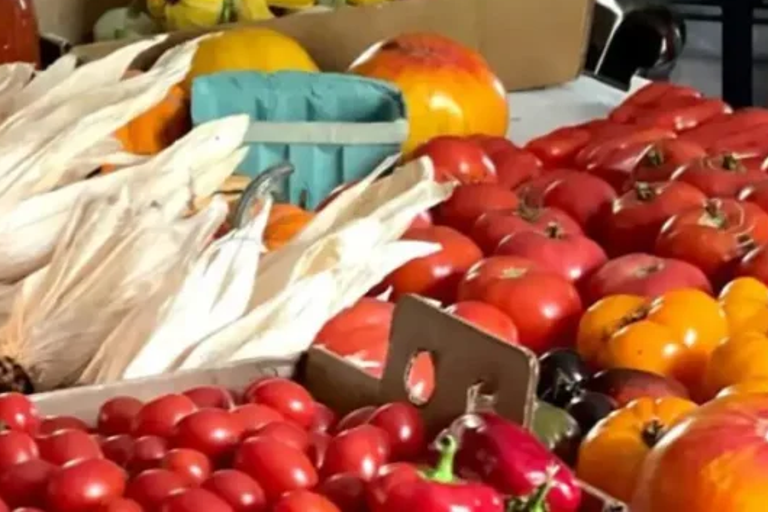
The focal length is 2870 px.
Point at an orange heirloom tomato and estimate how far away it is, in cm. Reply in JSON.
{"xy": [626, 443], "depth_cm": 158.0}
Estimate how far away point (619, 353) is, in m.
1.736
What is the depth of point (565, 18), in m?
2.371
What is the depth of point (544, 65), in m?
2.392
